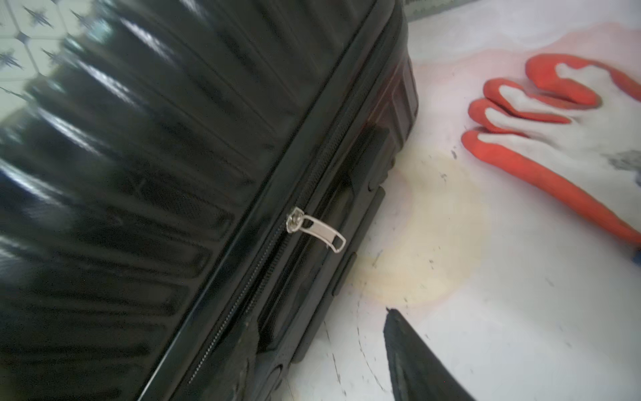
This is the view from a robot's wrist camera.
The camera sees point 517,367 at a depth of fourteen centimetres.
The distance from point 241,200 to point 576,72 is twenty-five centimetres.
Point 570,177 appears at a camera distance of fifteen centimetres.
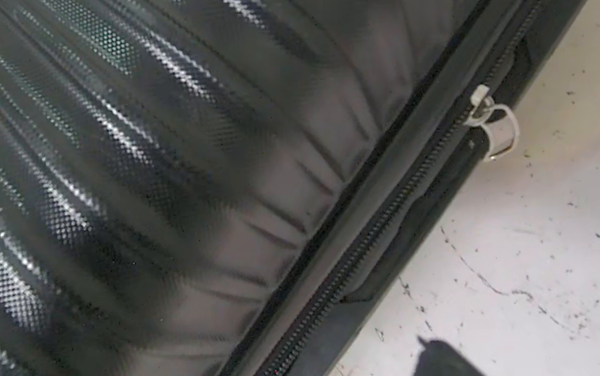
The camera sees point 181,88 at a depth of eleven centimetres.
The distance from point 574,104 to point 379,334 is fifteen centimetres.
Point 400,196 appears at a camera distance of nineteen centimetres.
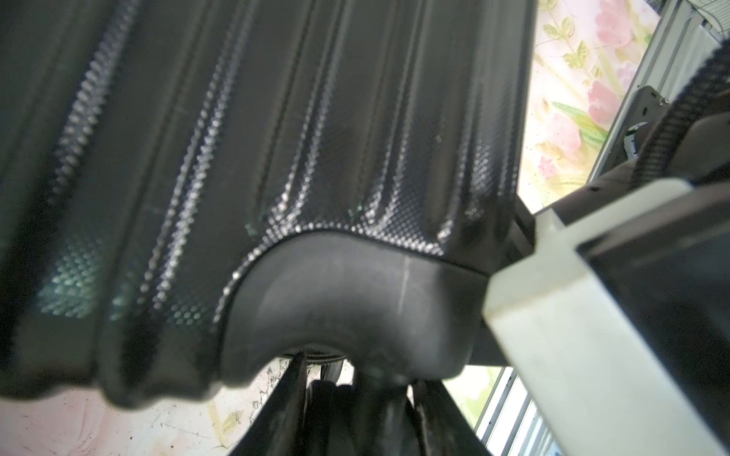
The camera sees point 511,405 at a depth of thirty centimetres.
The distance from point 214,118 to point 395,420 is seven centimetres.
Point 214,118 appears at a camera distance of five centimetres.
